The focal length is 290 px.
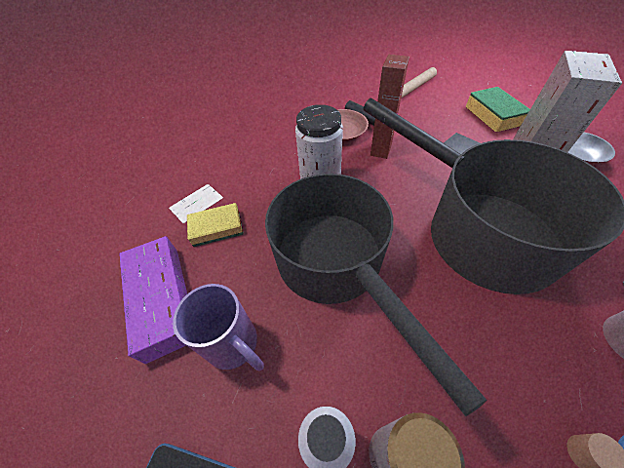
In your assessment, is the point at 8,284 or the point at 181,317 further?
the point at 8,284

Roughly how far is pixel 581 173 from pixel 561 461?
358 millimetres

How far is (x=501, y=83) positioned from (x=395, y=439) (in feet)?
2.87

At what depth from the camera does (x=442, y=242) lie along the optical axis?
1.452ft

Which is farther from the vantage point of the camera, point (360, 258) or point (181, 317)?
point (360, 258)

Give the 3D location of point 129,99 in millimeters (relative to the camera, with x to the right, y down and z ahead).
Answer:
(-495, -363, 795)

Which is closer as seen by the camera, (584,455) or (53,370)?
(584,455)

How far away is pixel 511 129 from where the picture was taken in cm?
64.1

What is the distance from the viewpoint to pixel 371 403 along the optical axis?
13.51 inches

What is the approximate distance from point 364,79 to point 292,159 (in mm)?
374

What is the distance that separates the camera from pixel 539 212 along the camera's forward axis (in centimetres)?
48.5

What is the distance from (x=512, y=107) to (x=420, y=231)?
0.39 m

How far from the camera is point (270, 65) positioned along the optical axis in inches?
34.57

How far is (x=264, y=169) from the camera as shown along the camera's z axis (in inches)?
23.61

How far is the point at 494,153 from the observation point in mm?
456

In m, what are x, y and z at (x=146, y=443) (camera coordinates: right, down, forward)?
(-0.186, 0.235, 0.330)

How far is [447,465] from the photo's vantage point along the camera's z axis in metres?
0.20
